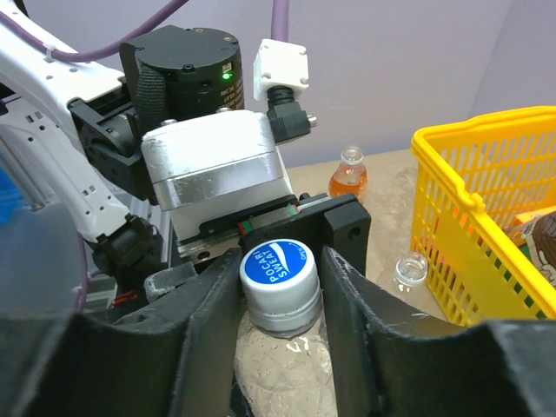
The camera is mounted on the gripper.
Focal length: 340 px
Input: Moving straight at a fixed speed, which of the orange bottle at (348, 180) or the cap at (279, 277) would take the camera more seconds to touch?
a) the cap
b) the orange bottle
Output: b
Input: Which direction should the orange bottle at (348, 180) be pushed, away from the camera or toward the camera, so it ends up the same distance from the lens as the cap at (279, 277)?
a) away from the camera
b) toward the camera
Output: b
